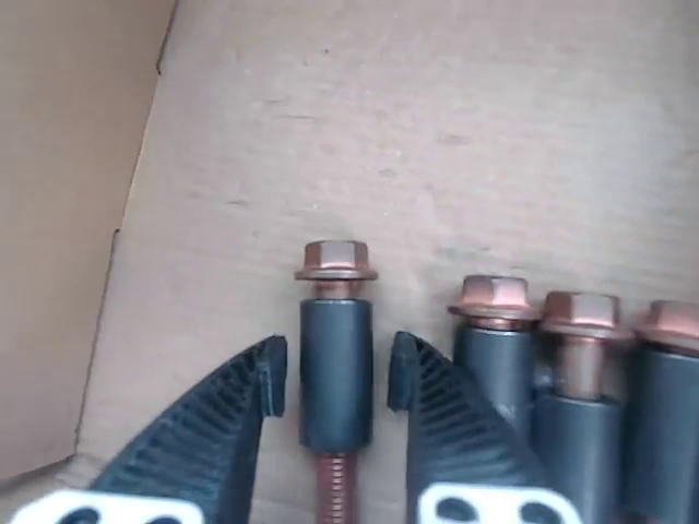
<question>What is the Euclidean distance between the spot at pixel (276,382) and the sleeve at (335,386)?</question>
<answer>approx 1.7 centimeters</answer>
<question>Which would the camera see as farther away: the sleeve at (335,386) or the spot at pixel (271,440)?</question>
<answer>The spot at pixel (271,440), I'd say.</answer>
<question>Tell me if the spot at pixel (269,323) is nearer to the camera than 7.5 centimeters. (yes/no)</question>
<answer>No</answer>
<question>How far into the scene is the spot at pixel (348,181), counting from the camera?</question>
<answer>Approximately 15.1 centimeters.</answer>
